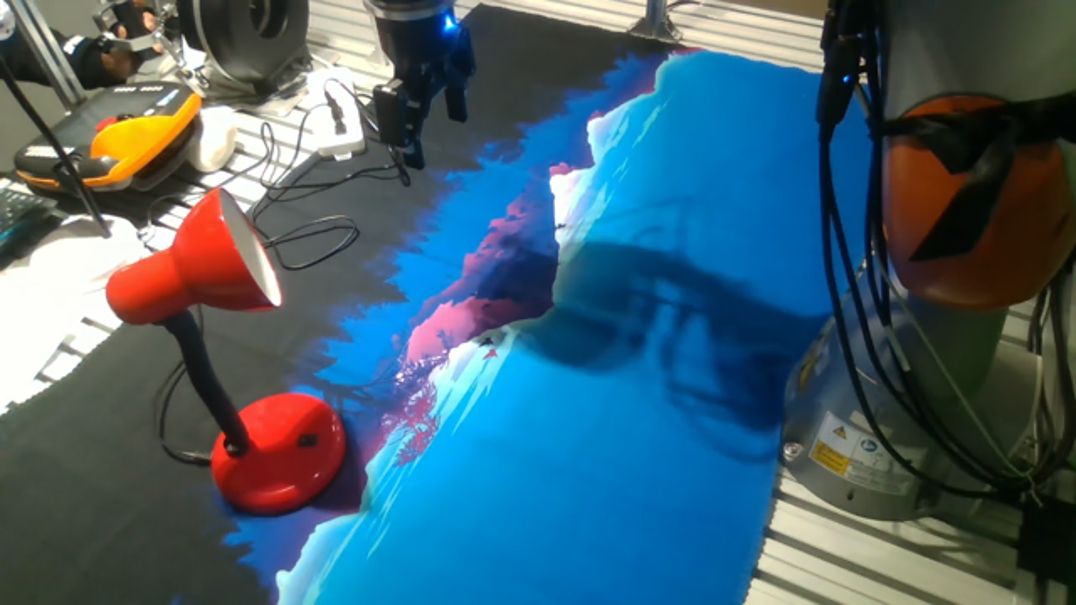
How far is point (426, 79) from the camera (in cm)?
75.3
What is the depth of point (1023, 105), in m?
0.450
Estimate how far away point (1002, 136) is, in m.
0.458
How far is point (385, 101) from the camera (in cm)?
72.7
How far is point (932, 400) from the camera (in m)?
0.653
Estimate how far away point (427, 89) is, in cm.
75.3
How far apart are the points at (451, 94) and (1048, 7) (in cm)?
55.9
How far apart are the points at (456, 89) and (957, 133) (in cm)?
51.3
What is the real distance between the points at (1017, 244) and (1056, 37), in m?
0.120
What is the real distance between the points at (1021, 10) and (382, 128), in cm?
52.8
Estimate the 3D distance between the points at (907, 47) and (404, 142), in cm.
45.1
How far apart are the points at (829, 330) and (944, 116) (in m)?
0.282
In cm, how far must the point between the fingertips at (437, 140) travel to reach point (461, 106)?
4.6
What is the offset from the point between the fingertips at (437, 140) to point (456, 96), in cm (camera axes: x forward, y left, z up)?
0.1, -2.0, 4.8
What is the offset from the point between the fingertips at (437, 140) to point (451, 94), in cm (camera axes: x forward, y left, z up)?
0.3, -1.4, 5.0
